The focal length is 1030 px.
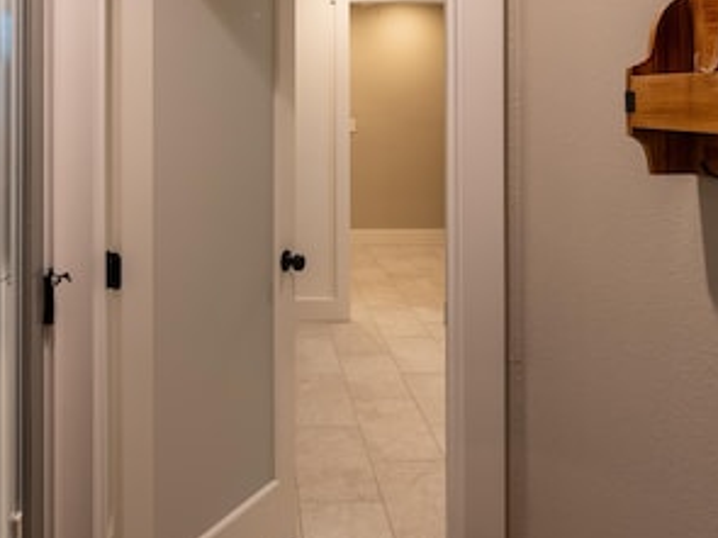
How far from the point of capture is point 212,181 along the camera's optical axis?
9.54 feet

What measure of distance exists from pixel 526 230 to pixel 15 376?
1166mm

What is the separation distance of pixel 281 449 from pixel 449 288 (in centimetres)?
114

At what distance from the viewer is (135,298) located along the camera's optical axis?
2.51 meters

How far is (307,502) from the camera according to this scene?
13.6ft

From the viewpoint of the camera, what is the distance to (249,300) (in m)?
3.14

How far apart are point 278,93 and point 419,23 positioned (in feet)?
27.1

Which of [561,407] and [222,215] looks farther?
[222,215]

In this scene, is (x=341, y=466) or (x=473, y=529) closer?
(x=473, y=529)

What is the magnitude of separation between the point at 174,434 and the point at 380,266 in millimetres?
8025

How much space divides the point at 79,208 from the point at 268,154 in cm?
105

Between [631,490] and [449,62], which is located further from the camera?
[449,62]

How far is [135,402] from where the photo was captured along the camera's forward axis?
8.33ft

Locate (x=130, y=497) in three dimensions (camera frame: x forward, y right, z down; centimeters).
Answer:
(254, -57, 57)

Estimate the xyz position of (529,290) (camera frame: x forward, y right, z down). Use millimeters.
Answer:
(2381, 381, 51)

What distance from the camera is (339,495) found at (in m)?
4.24

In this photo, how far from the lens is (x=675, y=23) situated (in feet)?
4.43

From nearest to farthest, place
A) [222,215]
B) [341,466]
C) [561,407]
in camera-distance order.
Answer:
[561,407], [222,215], [341,466]

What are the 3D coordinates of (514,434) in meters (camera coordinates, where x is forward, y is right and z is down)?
(2.43, 0.36, 0.38)

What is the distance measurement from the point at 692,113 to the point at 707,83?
5 centimetres

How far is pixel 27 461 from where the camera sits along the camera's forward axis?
207cm

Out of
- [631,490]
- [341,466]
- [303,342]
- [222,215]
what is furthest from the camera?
[303,342]

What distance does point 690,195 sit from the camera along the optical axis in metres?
1.49
